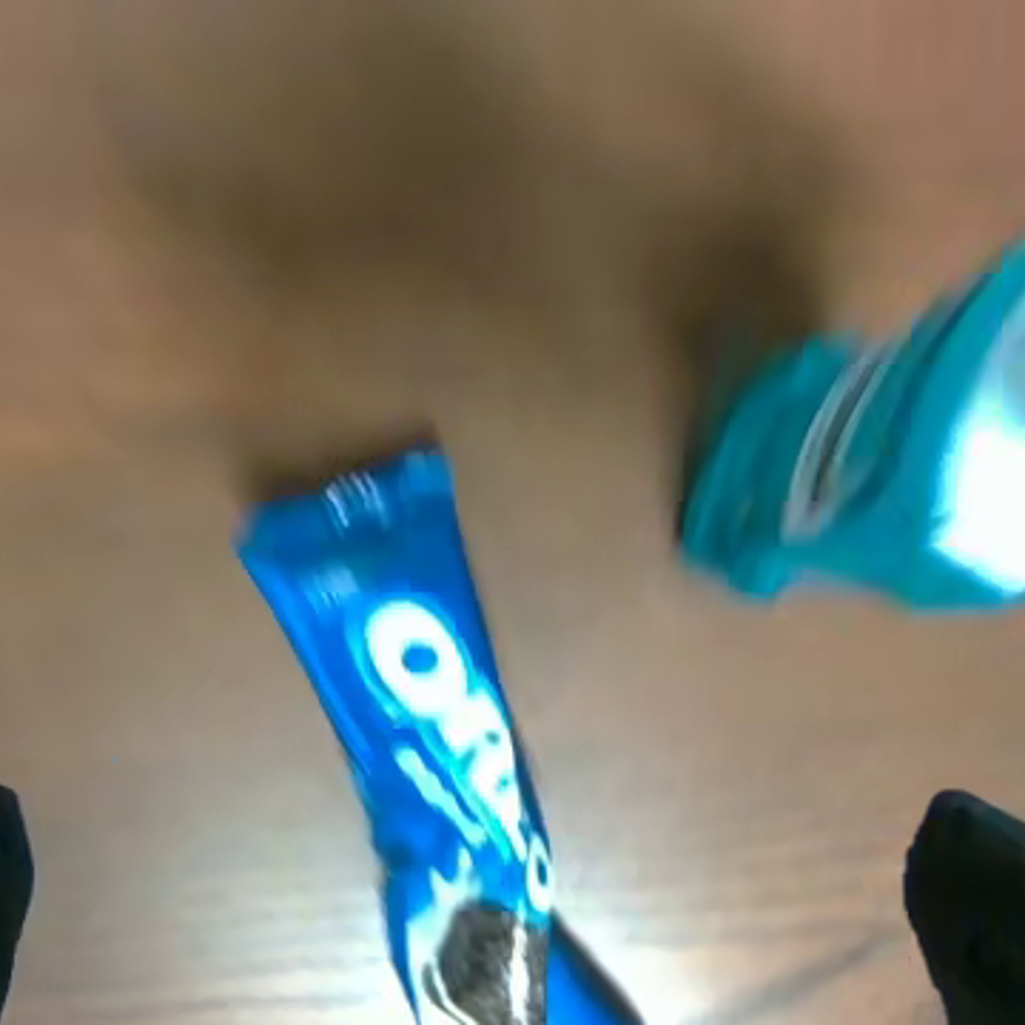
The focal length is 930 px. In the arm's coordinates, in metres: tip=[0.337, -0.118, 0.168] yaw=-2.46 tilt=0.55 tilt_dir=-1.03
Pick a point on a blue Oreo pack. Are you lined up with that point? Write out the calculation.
Blue Oreo pack: at (351, 550)
Where the gripper would land: (410, 694)
Error right in the image ≈ -0.016 m
Error up in the image ≈ 0.037 m
Image right, in the arm's axes = (cos(yaw), sin(yaw)) = (cos(-2.46), sin(-2.46)) = (-0.777, -0.630)
Image up, in the arm's axes = (-sin(yaw), cos(yaw)) = (0.630, -0.777)
Move = error right · image right + error up · image up = -0.016 · (-0.777, -0.630) + 0.037 · (0.630, -0.777) = (0.036, -0.019) m
New position = tip + move = (0.337, -0.118) + (0.036, -0.019) = (0.373, -0.137) m
Distance to move = √(0.036² + (-0.019)²) = 0.041 m
Lined up (within 0.02 m)? 0.041 ≥ 0.02, so no
